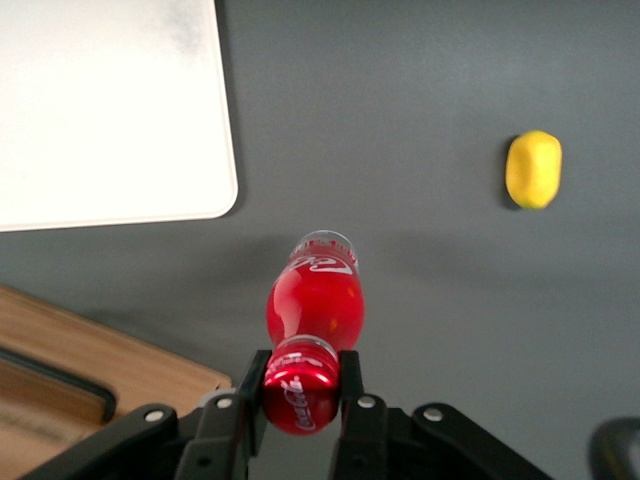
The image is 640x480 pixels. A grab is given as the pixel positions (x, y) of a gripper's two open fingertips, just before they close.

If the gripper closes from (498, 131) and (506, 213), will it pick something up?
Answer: No

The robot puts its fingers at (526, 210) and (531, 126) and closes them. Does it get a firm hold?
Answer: Yes

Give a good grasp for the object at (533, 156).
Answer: [[525, 210], [534, 125]]

